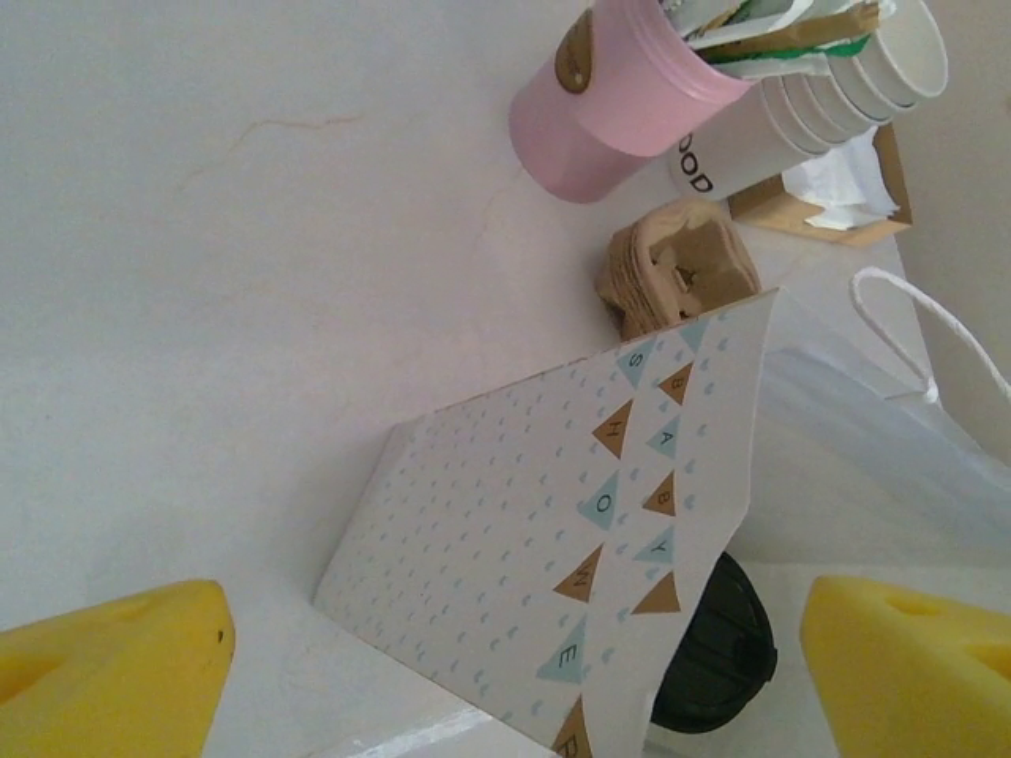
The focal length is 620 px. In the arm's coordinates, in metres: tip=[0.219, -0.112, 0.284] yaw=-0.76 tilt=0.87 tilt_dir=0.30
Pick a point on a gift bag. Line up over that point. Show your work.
Gift bag: pixel (542, 528)
Going straight down, the gripper lands at: (256, 576)
Offset right in the picture ≈ 0.047 m
Offset up in the picture ≈ 0.016 m
Picture right, in the arm's axes = (cos(yaw), sin(yaw)) = (cos(-0.76), sin(-0.76)) = (0.725, -0.689)
Picture up, in the arm's axes = (-sin(yaw), cos(yaw)) = (0.689, 0.725)
Move = offset right × picture right + offset up × picture up = 0.047 × (0.725, -0.689) + 0.016 × (0.689, 0.725) = (0.045, -0.021) m
New position = tip + move = (0.219, -0.112) + (0.045, -0.021) = (0.264, -0.133) m
Length of the move = √(0.045² + (-0.021)²) = 0.050 m
Lined up already (within 0.02 m)? 0.050 ≥ 0.02, so no
